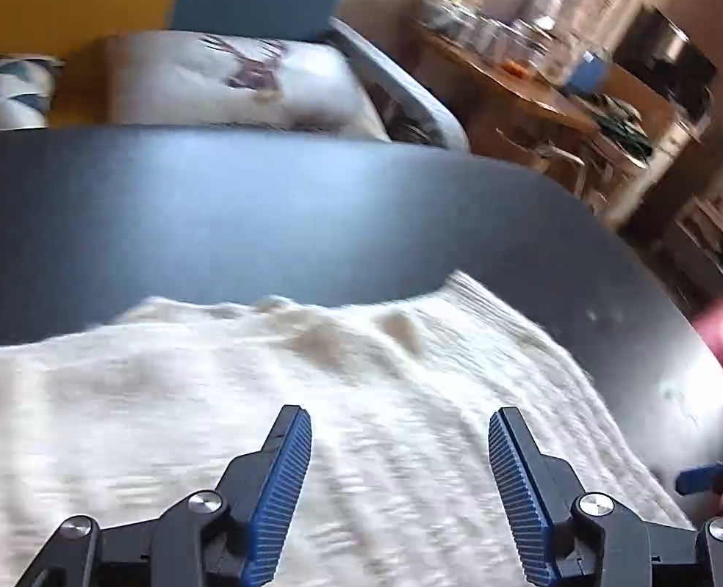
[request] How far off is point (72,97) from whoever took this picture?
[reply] 63.5 cm
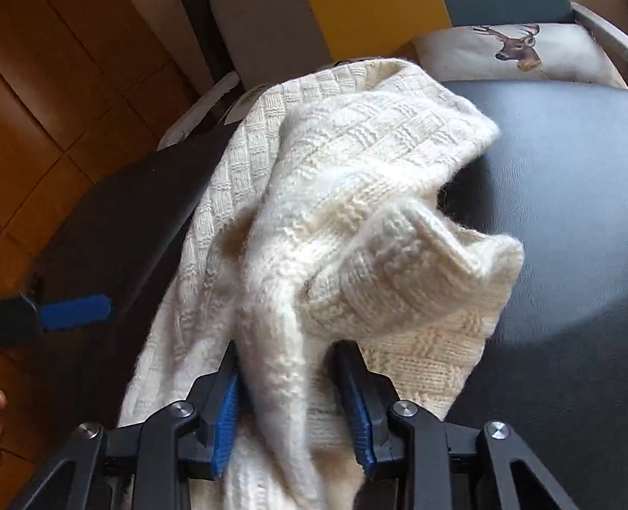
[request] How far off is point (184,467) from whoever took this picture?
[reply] 6.1 cm
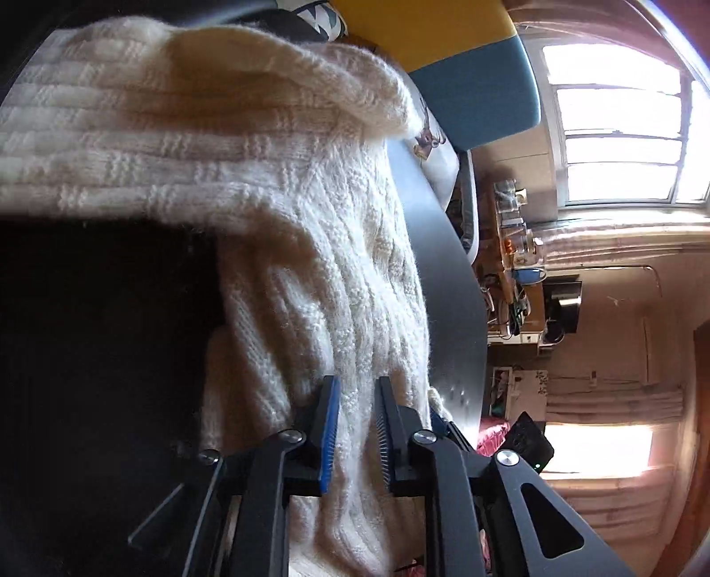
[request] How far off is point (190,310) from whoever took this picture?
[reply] 12.3 cm
